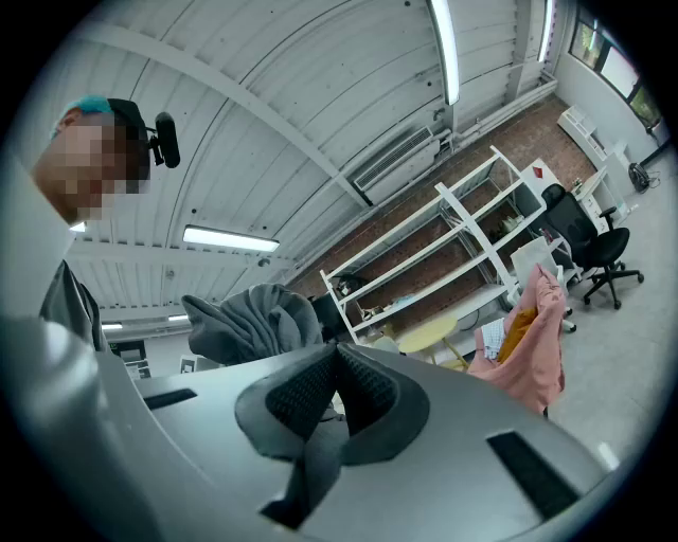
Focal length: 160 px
Query: What's farther from the viewpoint: the spot at pixel (411,234) or the spot at pixel (253,240)?
Result: The spot at pixel (411,234).
Query: Checking: how far is the spot at pixel (399,166) from my camera right now?
Result: Approx. 1.97m.
Query: What's the depth to the spot at pixel (325,134)?
Result: Approx. 1.45m.
Query: The spot at pixel (411,234) from the spot at pixel (325,134), distance?
Result: Approx. 1.88m.
Query: i need the depth for the spot at pixel (473,184)
Result: Approx. 1.82m.
Query: distance camera the spot at pixel (323,304)
Result: Approx. 2.83m.
Query: What's the camera's distance to the spot at pixel (423,169)?
Result: Approx. 2.20m.
Query: I want to know how far the spot at pixel (473,184) is from the spot at pixel (423,169).
Result: Approx. 0.82m.
